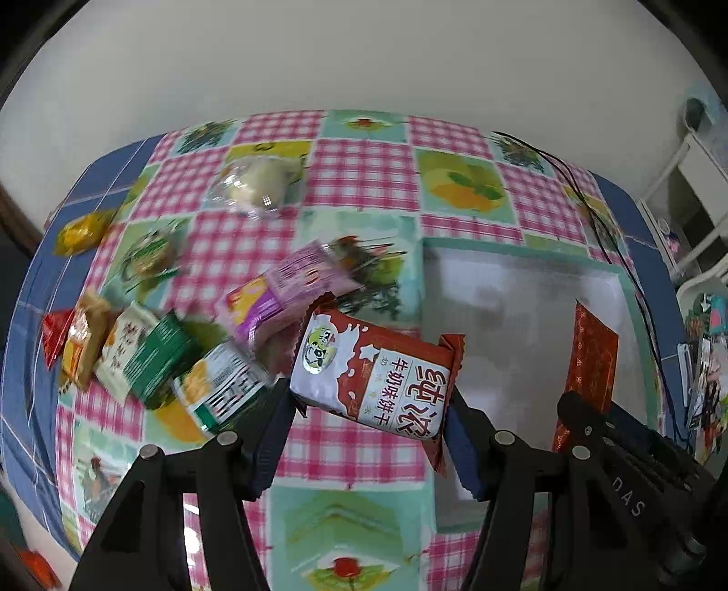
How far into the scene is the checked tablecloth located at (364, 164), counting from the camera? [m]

0.298

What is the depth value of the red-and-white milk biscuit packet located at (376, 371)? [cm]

10.5

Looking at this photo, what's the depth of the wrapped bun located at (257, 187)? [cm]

22.7

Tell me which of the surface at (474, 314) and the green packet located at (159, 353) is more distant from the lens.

surface at (474, 314)

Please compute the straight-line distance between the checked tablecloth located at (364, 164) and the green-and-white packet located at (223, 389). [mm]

279

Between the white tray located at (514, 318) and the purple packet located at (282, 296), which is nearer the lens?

purple packet

